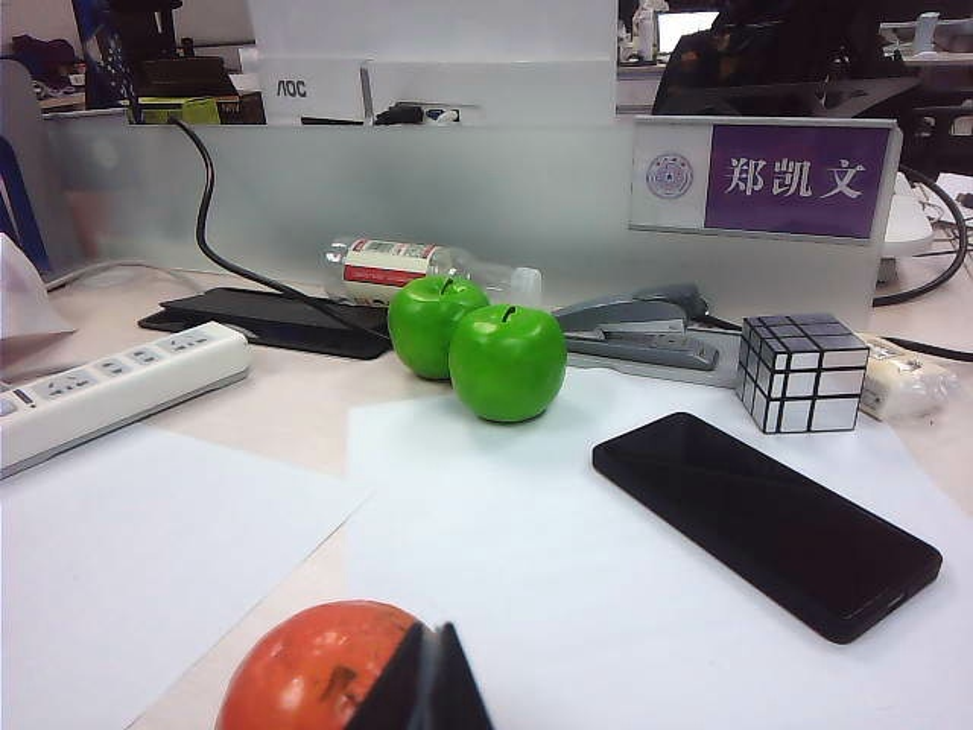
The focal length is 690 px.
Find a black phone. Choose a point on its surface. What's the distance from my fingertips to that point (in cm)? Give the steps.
Where the fingertips would meet: at (430, 632), depth ~ 9.6 cm
Black phone: at (763, 522), depth ~ 34.8 cm
Ahead = object depth - fingertip depth = 34.8 - 9.6 = 25.2 cm
Right of the fingertips ~ 14.3 cm
Down from the fingertips ~ 4.3 cm
Straight-line distance = sqrt(ahead**2 + right**2 + down**2) = sqrt(25.2**2 + 14.3**2 + 4.3**2) = 29.3 cm
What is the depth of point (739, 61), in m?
2.39
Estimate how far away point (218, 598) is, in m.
0.34
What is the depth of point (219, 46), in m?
4.76
